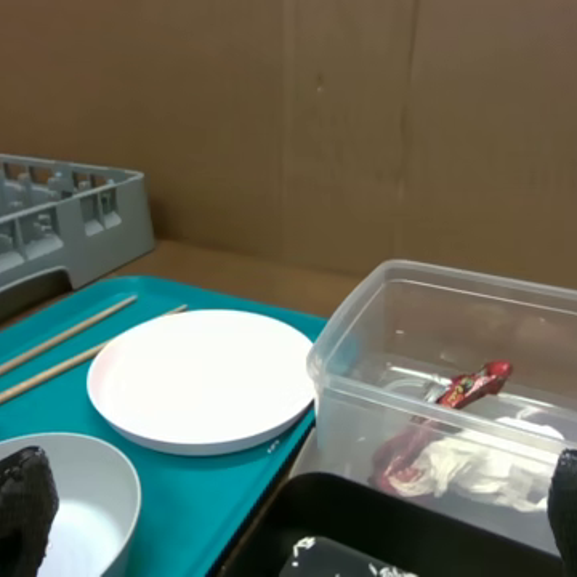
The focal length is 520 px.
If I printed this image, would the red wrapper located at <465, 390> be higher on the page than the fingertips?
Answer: Yes
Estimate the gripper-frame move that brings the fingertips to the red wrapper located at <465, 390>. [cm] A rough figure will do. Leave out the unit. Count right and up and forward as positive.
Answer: +11, -14, +22
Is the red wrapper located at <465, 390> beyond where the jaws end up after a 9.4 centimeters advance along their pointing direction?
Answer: Yes
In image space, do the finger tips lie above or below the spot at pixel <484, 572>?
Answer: Above
